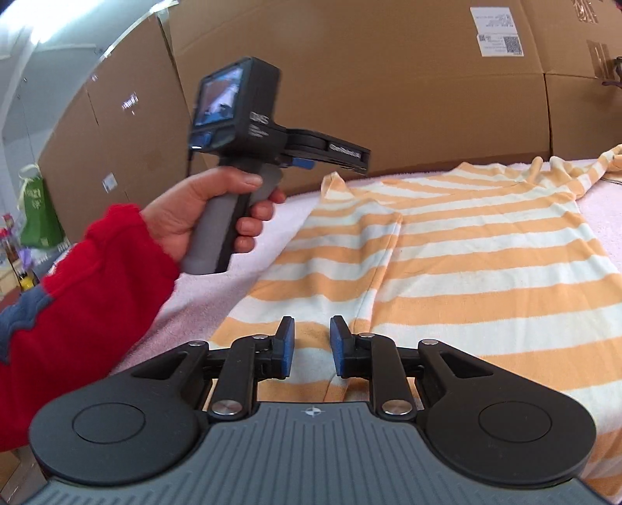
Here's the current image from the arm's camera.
For this image, determine the depth of the point at x=359, y=58. Reply in plain English.
Answer: Its depth is about 36.9 centimeters.
is the point at x=416, y=358 more distant from the lens than the point at x=447, y=110
Answer: No.
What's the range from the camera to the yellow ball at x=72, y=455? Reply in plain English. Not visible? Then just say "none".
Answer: none
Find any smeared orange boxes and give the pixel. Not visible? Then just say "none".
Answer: none
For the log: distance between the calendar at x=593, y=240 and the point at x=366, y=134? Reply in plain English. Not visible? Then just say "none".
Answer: none
